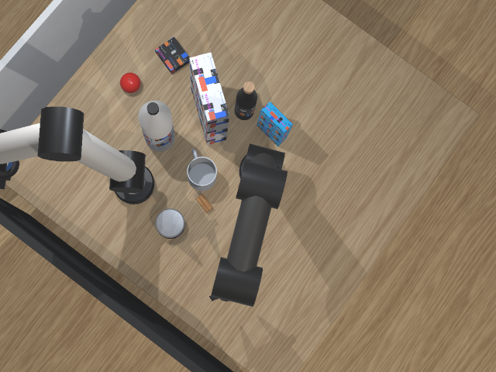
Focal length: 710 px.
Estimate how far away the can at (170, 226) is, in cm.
201.2
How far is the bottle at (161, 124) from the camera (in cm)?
194.1
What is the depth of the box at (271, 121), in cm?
213.0
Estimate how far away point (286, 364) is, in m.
2.033
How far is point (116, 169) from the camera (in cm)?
176.5
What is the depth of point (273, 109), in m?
1.989
